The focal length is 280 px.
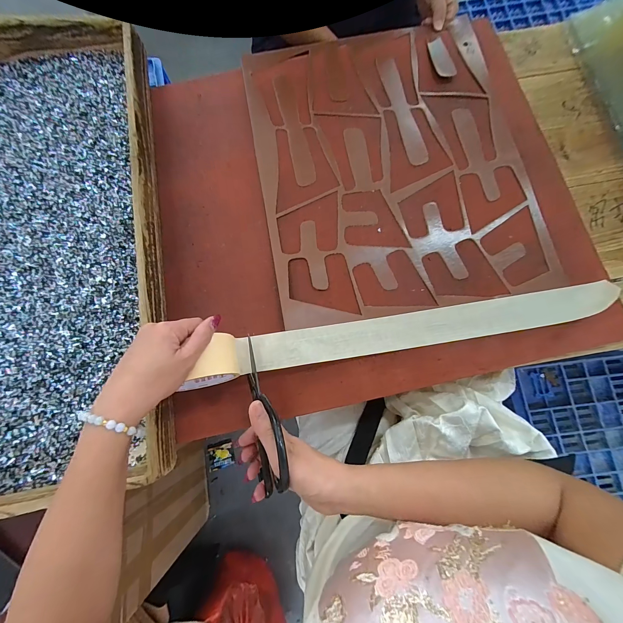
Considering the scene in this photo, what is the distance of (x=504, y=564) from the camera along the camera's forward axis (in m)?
0.192

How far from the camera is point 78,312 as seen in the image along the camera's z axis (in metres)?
0.396

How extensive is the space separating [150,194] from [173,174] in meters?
0.056

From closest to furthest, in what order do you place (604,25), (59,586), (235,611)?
(59,586) < (604,25) < (235,611)

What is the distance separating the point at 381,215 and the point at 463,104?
243mm

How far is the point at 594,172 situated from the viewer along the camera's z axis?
1.452ft

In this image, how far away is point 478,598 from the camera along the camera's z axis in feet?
0.598

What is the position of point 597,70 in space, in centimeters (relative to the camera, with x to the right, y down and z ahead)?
(49.8, -41.8, 49.4)

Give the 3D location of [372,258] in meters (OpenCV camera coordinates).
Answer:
(0.092, -0.080, 0.428)

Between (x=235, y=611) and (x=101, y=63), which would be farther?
(x=235, y=611)

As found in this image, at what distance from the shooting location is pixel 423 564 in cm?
21.2

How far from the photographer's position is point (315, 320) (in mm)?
408

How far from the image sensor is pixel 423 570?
208 millimetres

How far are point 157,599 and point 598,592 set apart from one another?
96.6cm

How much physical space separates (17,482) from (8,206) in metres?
0.396

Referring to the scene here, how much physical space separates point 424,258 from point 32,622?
0.546 m

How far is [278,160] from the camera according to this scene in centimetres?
46.5

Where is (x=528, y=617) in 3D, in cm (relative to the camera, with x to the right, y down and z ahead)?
(12.8, 18.0, 16.7)

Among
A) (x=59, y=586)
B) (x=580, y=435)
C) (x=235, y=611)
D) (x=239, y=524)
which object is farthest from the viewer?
(x=239, y=524)

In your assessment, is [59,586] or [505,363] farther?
[505,363]

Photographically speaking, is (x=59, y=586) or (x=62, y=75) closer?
(x=59, y=586)

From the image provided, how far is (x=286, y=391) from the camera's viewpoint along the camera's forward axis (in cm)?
39.2

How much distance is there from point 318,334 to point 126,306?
0.272 m
